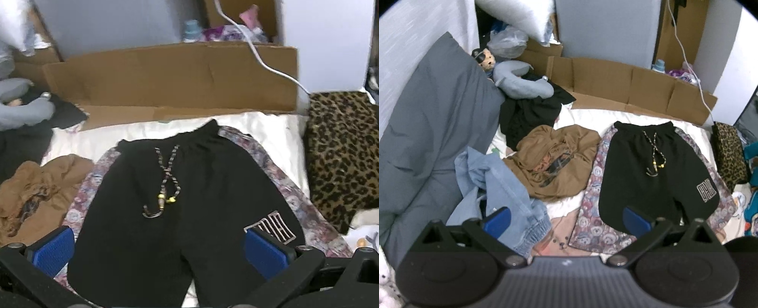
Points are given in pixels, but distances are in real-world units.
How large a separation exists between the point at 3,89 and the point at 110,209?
2.169ft

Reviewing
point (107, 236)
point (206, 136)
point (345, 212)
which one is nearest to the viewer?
point (345, 212)

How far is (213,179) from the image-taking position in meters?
0.664

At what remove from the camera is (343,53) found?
2.031ft

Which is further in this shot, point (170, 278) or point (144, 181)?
point (144, 181)

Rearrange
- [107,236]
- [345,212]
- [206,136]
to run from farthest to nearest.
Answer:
1. [206,136]
2. [107,236]
3. [345,212]

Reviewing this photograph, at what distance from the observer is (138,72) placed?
2.848 feet

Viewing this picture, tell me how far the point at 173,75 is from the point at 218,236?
49.6 cm

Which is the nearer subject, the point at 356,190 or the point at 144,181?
the point at 356,190

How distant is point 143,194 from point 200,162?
0.530ft

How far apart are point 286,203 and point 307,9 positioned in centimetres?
45.5

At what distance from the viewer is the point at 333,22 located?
568mm

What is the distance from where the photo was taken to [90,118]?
3.235 feet

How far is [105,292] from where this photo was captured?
0.525m

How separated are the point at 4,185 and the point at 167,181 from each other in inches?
19.48

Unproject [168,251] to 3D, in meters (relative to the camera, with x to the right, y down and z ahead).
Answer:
(-0.042, 0.202, 0.564)

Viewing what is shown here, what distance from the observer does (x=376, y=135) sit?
0.584 metres

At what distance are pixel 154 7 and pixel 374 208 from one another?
772mm

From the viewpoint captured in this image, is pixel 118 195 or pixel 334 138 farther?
pixel 118 195

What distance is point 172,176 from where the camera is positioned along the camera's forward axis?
0.680 meters

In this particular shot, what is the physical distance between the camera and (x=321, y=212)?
1.843 feet

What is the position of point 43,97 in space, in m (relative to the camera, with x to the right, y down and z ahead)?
(-0.540, -0.215, 0.935)

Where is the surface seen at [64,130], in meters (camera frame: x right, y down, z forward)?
(-0.422, -0.082, 0.891)
